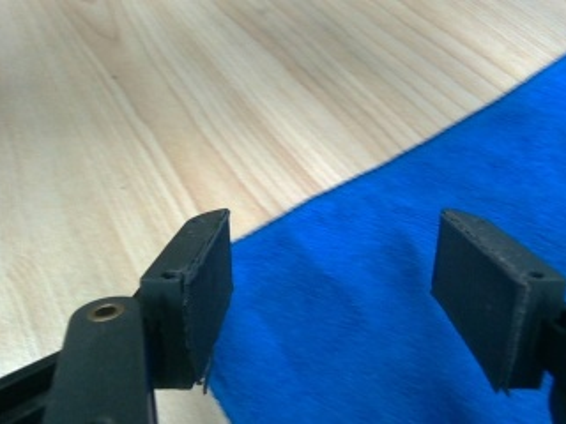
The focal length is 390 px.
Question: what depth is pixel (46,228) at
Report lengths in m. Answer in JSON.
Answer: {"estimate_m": 0.146}

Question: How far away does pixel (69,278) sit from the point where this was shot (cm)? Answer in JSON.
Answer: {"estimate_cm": 13.5}

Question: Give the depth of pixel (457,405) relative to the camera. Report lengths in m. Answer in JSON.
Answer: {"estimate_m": 0.104}

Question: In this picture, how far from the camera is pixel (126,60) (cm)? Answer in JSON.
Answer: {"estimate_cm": 18.9}

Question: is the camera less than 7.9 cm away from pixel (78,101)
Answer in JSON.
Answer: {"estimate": false}

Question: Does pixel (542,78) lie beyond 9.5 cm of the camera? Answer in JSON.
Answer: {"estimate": true}

